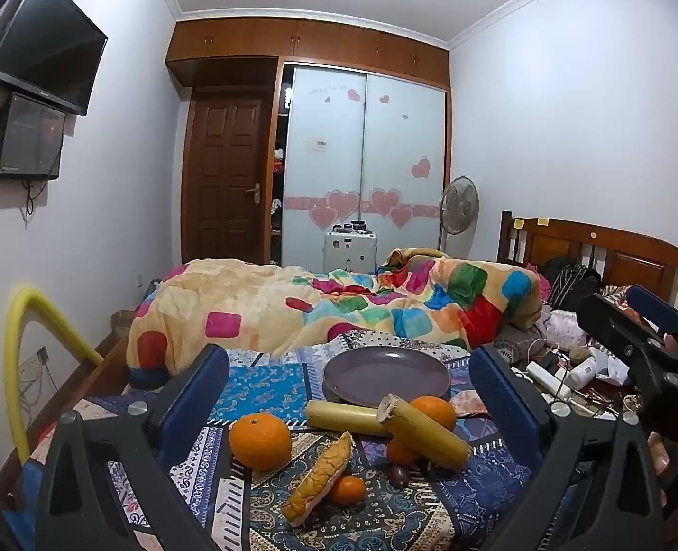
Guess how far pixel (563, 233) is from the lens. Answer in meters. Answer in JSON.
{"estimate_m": 1.204}
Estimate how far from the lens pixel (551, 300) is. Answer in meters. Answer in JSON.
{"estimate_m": 1.068}
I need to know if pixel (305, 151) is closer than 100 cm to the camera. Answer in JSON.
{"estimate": false}
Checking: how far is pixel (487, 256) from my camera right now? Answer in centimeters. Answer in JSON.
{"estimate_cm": 190.9}
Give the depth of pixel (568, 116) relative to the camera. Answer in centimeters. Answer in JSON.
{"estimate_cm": 104.5}
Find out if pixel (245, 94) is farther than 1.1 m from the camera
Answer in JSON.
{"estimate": true}
